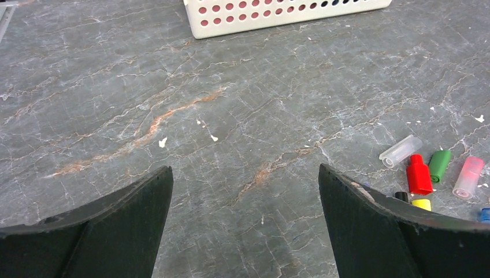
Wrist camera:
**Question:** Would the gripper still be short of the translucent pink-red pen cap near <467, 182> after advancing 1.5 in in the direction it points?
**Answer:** no

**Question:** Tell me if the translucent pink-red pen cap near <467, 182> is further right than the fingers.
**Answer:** yes

